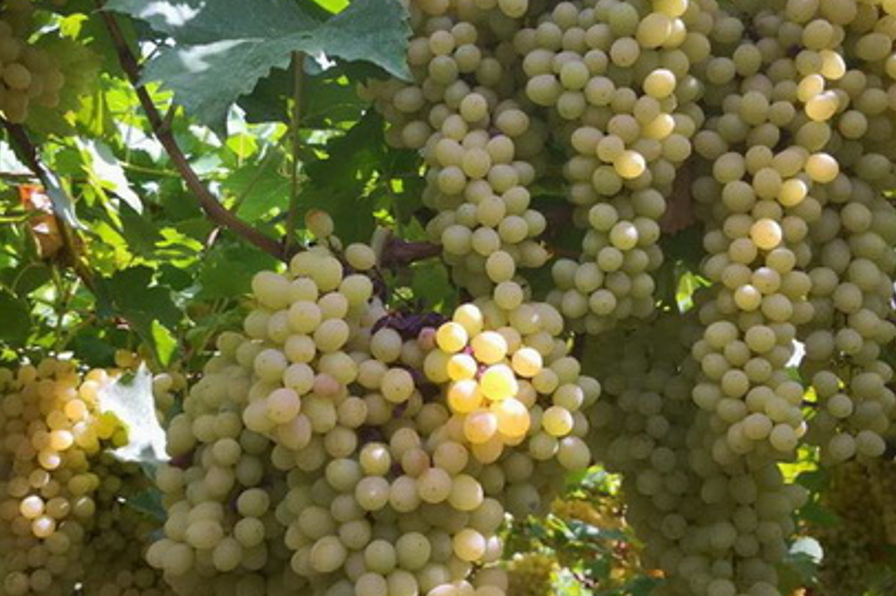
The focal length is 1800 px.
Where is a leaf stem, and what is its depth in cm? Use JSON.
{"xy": [294, 137], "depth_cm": 94.1}
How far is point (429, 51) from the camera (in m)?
0.885
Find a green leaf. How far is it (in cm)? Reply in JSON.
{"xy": [252, 36], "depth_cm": 90.9}
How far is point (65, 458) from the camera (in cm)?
125.4
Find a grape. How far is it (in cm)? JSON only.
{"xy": [36, 508], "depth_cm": 121.5}
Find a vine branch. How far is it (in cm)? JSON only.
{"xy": [175, 149], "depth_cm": 102.9}
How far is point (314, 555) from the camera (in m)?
0.780
